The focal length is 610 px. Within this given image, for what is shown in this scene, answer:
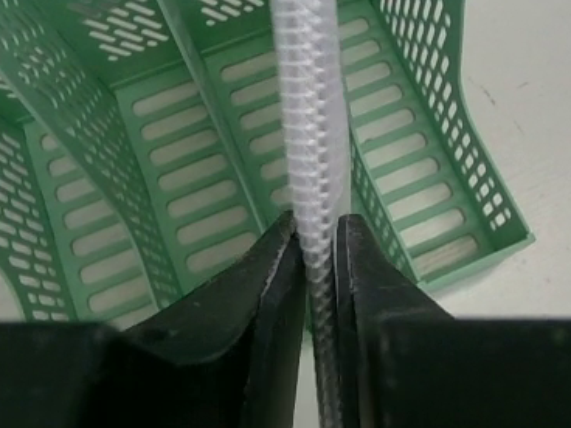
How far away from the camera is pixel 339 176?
134mm

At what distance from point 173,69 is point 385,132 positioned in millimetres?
190

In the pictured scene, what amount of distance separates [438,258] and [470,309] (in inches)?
1.82

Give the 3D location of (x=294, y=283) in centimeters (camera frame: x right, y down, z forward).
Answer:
(0.2, 1.4, 12.6)

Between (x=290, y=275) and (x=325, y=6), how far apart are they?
0.183ft

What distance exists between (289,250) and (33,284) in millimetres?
359

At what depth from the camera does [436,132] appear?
0.492 m

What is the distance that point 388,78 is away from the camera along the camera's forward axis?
512 millimetres

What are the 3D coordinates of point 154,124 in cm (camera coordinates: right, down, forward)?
(-11.0, -7.6, 52.1)

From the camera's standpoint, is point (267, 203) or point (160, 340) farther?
point (267, 203)

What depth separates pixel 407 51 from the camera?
1.582 feet

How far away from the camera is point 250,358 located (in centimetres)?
8.1

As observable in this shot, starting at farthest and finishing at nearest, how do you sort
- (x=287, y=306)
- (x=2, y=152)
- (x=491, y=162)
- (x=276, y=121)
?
(x=276, y=121), (x=2, y=152), (x=491, y=162), (x=287, y=306)

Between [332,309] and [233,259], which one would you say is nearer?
[332,309]

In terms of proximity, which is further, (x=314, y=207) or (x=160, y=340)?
(x=314, y=207)

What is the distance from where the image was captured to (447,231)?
48.1 centimetres

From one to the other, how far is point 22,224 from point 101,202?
0.232ft

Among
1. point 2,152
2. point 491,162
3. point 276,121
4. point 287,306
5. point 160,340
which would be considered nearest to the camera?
point 160,340

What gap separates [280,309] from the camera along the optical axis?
4.13 inches

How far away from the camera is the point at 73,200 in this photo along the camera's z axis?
510mm

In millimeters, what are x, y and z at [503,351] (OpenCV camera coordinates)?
(12, 8, 33)

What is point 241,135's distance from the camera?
1.683ft

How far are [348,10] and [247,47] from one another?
9.5 centimetres
